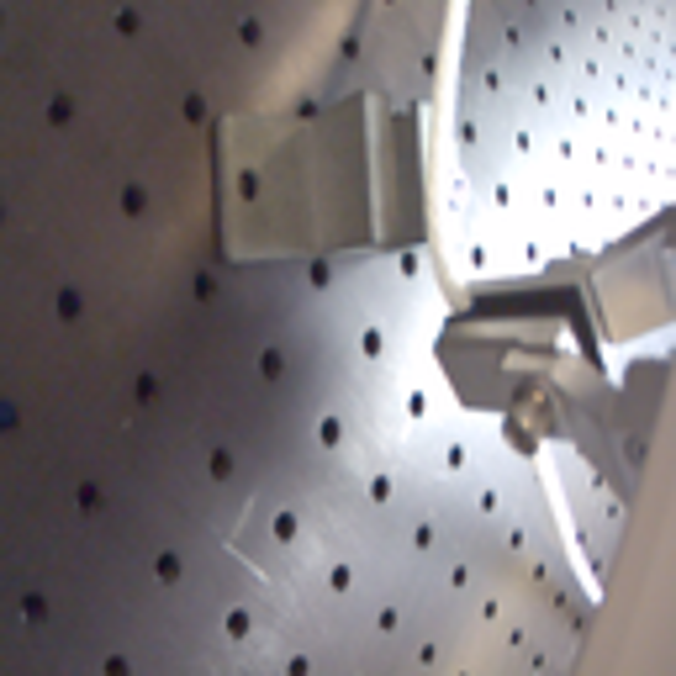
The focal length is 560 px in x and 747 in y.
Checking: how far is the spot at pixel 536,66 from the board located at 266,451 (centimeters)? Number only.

17.2

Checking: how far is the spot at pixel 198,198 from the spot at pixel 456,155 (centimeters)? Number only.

9.3

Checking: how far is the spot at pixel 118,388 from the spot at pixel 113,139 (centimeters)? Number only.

4.5

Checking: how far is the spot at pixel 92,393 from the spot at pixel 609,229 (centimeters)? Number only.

24.7

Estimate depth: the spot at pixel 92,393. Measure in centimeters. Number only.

12.0

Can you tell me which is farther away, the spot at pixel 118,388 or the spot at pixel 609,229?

spot at pixel 609,229

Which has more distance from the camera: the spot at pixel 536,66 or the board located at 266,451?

spot at pixel 536,66

